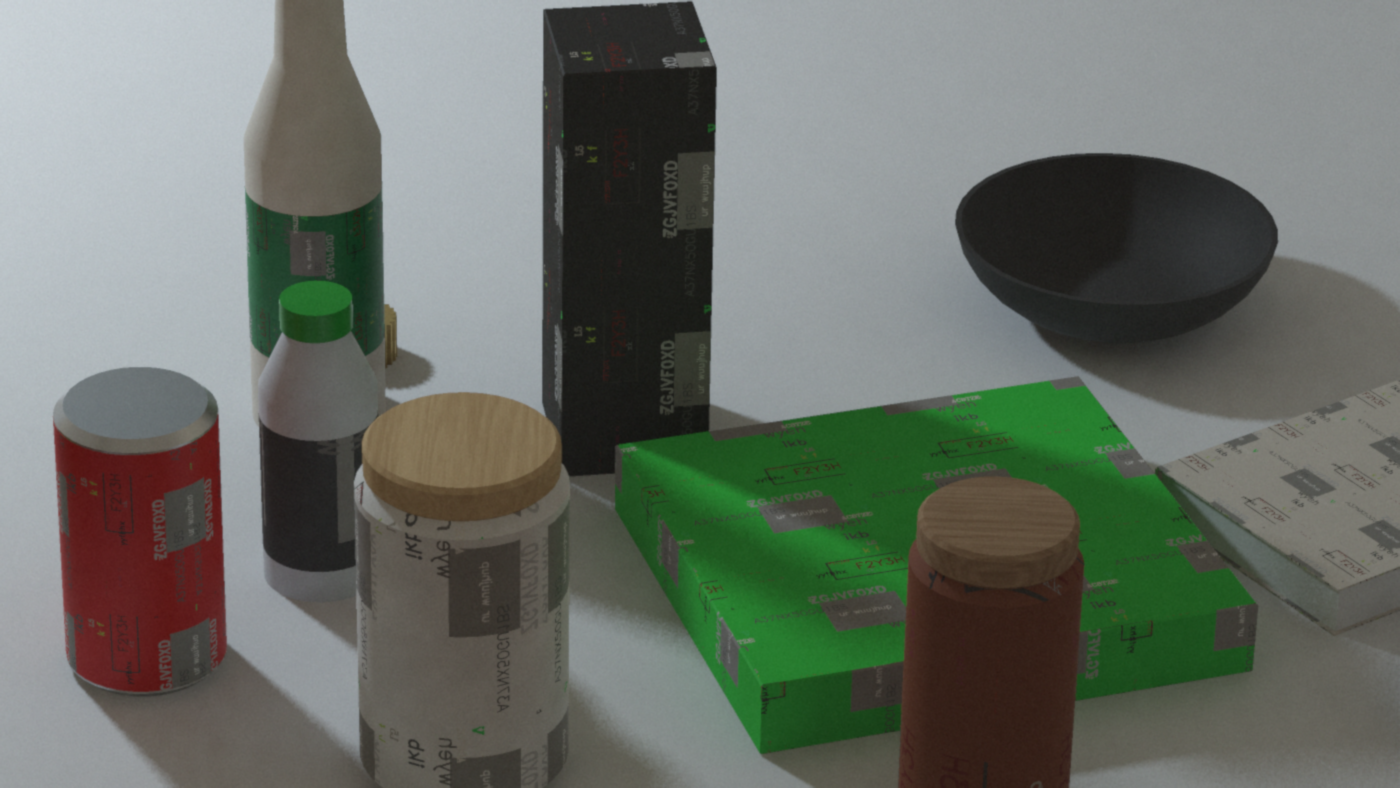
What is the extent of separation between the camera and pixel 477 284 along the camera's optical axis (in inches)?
90.79

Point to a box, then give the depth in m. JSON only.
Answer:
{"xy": [626, 227], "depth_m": 2.096}

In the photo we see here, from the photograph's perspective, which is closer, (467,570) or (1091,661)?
(467,570)

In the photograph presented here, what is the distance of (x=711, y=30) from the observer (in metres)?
2.549

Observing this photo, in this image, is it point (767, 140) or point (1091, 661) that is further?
point (767, 140)

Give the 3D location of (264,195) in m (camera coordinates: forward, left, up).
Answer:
(2.120, 0.189, 0.086)

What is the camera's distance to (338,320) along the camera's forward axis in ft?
6.594

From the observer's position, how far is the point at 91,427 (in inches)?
76.53

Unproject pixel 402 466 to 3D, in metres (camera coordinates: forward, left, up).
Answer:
(1.868, 0.114, -0.028)

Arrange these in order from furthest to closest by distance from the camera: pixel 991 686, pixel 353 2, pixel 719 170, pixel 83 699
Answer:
pixel 353 2, pixel 719 170, pixel 83 699, pixel 991 686

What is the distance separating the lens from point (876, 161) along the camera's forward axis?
2423mm

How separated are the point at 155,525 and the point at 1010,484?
0.345 meters

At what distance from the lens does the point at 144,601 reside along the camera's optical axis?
6.463ft

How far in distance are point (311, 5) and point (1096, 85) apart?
0.556 m

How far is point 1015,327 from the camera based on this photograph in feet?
7.478

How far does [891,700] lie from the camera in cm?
197.6

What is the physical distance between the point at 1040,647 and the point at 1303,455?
32.3cm

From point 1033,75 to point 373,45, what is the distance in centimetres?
34.0
